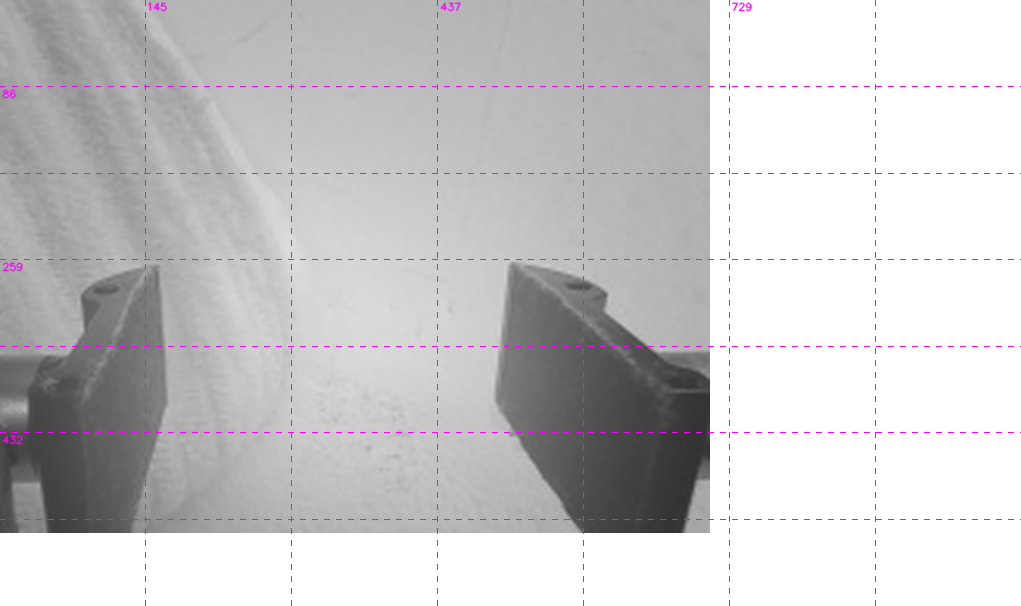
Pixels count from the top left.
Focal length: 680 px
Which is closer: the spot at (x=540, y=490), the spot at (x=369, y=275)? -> the spot at (x=540, y=490)
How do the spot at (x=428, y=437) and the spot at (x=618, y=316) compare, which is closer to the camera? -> the spot at (x=428, y=437)
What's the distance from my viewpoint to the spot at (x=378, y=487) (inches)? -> 5.3 in
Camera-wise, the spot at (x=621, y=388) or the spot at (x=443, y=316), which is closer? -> the spot at (x=621, y=388)
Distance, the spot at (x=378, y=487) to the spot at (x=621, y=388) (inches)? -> 2.7 in
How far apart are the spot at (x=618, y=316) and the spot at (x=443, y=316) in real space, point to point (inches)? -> 1.6 in
